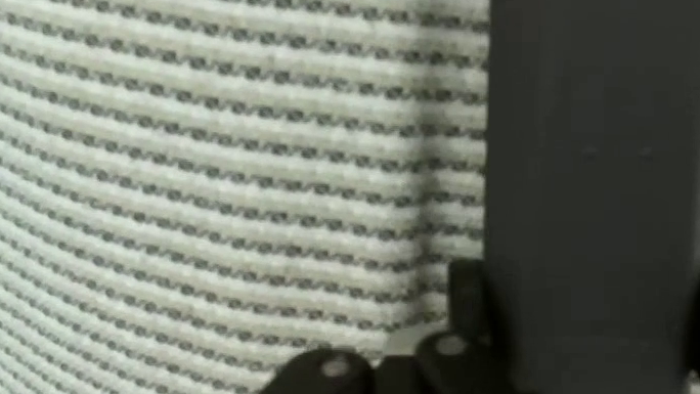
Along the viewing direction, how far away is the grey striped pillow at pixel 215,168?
around 6.5 in
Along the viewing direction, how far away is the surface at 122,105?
around 6.7 in
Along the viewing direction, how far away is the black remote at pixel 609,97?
around 5.2 in
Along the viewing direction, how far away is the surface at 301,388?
around 4.4 in
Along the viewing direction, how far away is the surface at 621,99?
around 5.2 in
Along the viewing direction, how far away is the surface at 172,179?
around 6.7 in
